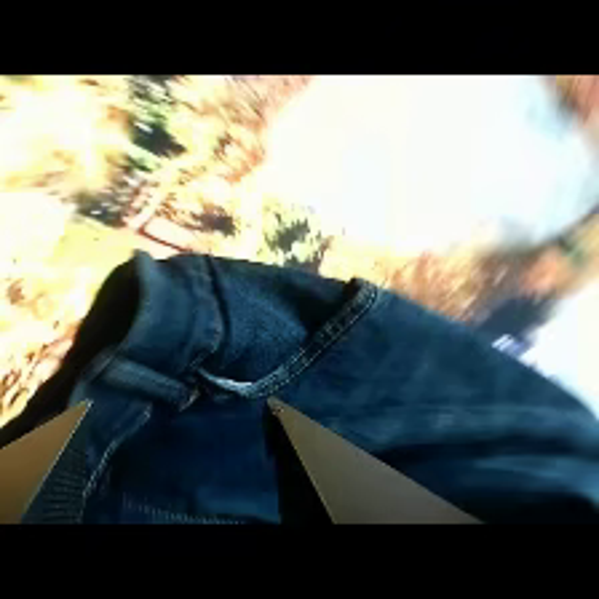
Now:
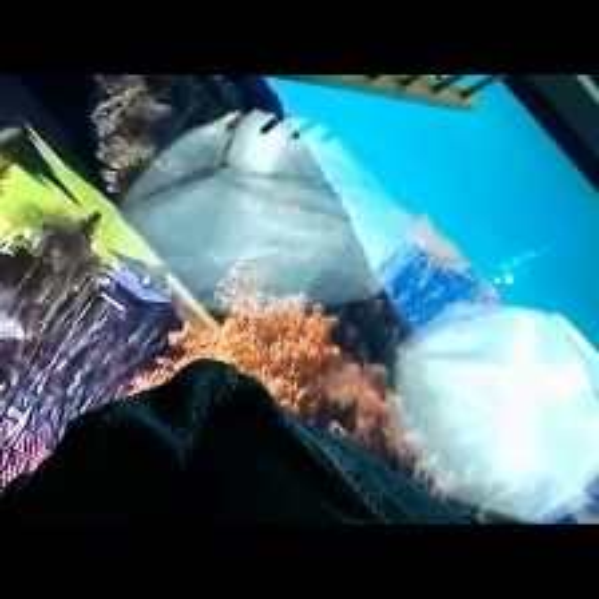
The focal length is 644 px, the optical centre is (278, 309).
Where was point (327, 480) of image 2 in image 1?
on the gripper
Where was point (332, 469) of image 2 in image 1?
on the gripper
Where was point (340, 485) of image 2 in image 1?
on the gripper
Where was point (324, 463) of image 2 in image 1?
on the gripper
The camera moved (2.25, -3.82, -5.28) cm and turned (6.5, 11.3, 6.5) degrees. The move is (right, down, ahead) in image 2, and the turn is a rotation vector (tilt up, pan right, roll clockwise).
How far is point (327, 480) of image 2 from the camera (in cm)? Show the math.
Match in image 1: it moves with the camera, so can't triangulate
Depth ≈ 11.5 cm
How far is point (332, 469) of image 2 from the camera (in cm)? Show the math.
Match in image 1: it moves with the camera, so can't triangulate
Depth ≈ 11.9 cm
